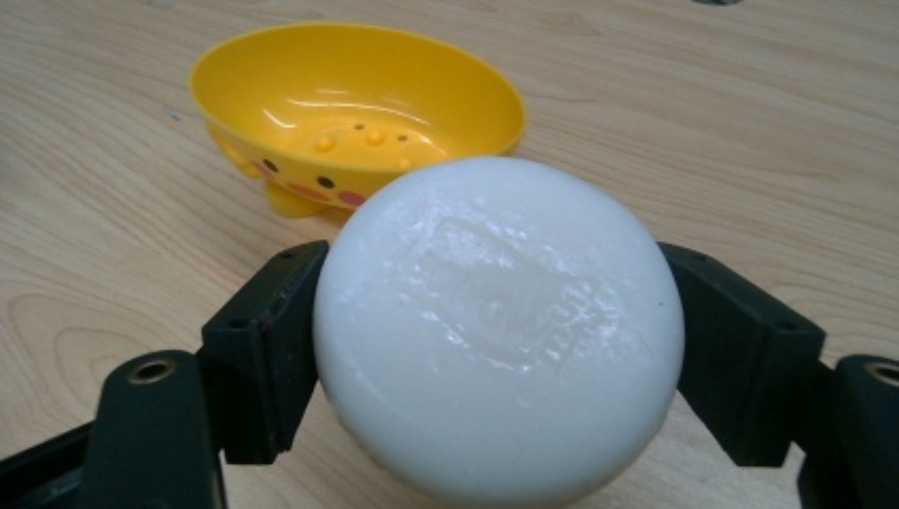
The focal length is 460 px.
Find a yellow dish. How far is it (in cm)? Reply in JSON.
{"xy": [355, 104], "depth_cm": 20.0}
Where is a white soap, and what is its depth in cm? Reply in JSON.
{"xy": [499, 323], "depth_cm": 7.1}
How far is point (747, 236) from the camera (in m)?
0.189
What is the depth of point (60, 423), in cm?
15.4
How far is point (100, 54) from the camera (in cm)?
27.8
